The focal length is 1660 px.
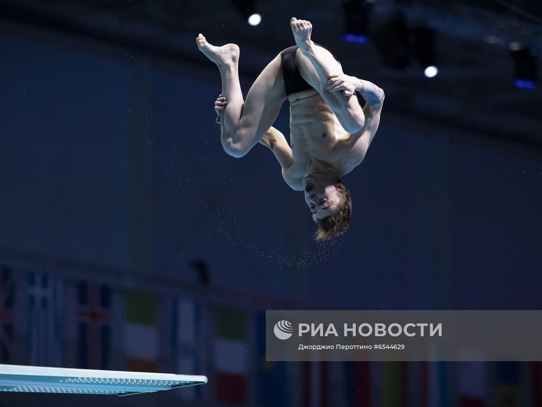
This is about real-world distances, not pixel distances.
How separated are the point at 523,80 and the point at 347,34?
2.08 meters

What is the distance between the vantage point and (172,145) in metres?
15.3

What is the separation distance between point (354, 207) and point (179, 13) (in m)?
2.56

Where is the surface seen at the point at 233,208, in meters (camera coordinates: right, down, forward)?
(-0.35, 0.05, 15.30)

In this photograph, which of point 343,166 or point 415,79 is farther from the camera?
point 415,79

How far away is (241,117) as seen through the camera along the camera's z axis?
27.3ft

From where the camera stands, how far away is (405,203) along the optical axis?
53.1 ft

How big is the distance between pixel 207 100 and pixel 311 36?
3.79 feet

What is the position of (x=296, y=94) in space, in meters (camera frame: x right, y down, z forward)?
(0.13, -0.56, 8.46)

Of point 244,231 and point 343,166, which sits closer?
point 343,166

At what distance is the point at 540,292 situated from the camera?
52.1ft

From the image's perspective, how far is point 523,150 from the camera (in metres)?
16.8

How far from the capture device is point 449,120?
54.8ft

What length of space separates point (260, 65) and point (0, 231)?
312 centimetres

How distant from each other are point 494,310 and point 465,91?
229 cm

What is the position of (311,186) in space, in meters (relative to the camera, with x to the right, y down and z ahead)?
(0.21, -0.08, 8.45)

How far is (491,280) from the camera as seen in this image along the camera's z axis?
15.8 meters

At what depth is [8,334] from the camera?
13478 mm

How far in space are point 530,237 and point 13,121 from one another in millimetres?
5201

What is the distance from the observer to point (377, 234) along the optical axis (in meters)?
16.1

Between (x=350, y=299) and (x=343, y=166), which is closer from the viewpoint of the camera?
(x=343, y=166)
